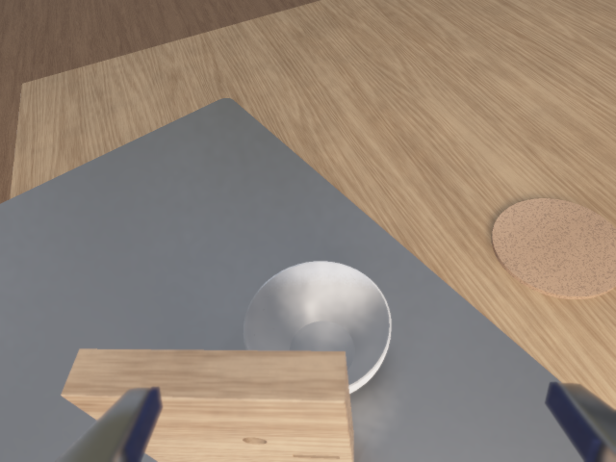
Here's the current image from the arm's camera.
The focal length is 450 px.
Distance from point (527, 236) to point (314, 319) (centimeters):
18.8
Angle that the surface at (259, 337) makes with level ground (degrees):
63
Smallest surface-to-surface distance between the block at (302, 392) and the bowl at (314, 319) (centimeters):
0.7
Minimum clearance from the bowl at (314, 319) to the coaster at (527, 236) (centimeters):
11.6
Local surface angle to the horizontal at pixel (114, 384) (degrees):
0
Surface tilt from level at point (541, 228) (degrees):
0
